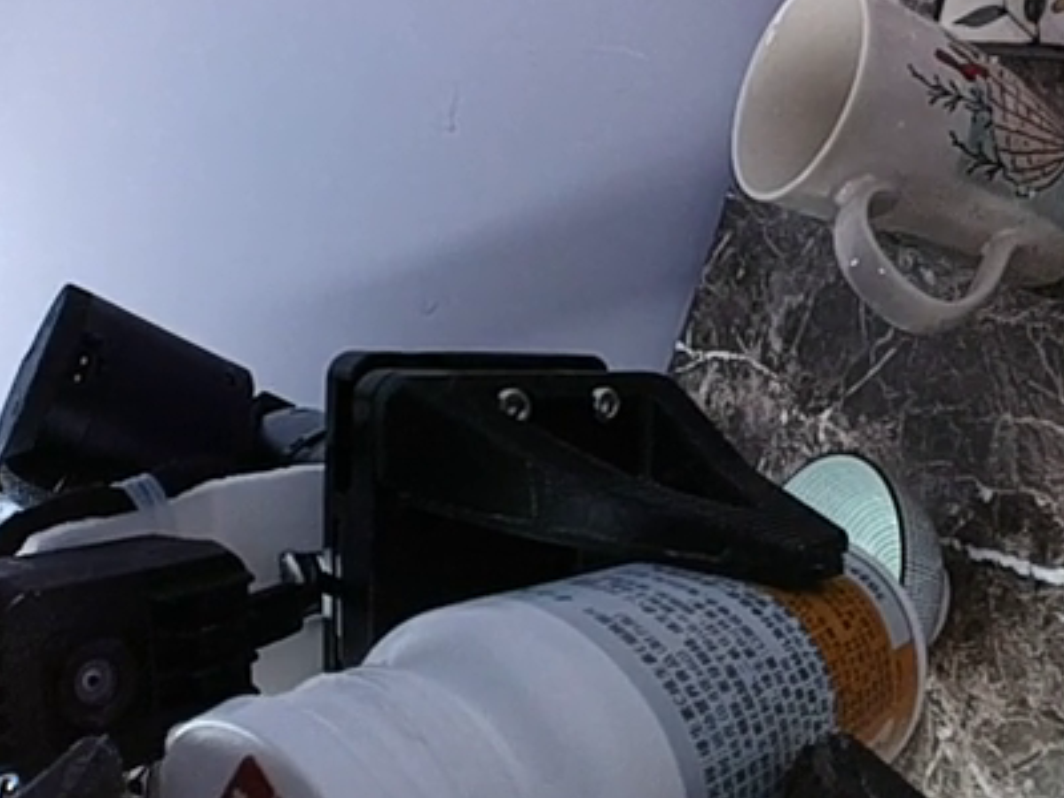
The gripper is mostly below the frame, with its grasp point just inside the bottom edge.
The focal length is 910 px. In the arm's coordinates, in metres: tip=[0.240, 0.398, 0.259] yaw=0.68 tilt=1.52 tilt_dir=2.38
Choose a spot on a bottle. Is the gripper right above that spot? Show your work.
Bottle: pixel (549, 767)
Where the gripper would land: (465, 794)
Gap right in the image ≈ 0.018 m
Gap up in the image ≈ -0.006 m (measured in the arm's xy plane; from this camera angle, the point appears above the landing spot)
Image right, in the arm's axes = (cos(yaw), sin(yaw)) = (cos(0.68), sin(0.68)) = (0.778, 0.629)
Image up, in the arm's axes = (-sin(yaw), cos(yaw)) = (-0.629, 0.778)
Move = gap right × image right + gap up × image up = 0.018 × (0.778, 0.629) + (-0.006) × (-0.629, 0.778) = (0.018, 0.007) m
Goal = tip + move = (0.240, 0.398) + (0.018, 0.007) = (0.258, 0.405) m
Distance to move = √(0.018² + 0.007²) = 0.019 m
Lined up (within 0.02 m)? 0.019 < 0.02, so yes
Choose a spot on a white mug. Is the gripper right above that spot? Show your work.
White mug: pixel (873, 123)
Where the gripper would land: (465, 794)
Gap right in the image ≈ 0.047 m
Gap up in the image ≈ 0.212 m
Image right, in the arm's axes = (cos(yaw), sin(yaw)) = (cos(0.68), sin(0.68)) = (0.778, 0.629)
Image up, in the arm's axes = (-sin(yaw), cos(yaw)) = (-0.629, 0.778)
Move = gap right × image right + gap up × image up = 0.047 × (0.778, 0.629) + 0.212 × (-0.629, 0.778) = (-0.097, 0.194) m
Goal = tip + move = (0.240, 0.398) + (-0.097, 0.194) = (0.143, 0.592) m
Distance to move = √((-0.097)² + 0.194²) = 0.217 m
Lined up (within 0.02 m)? 0.217 ≥ 0.02, so no
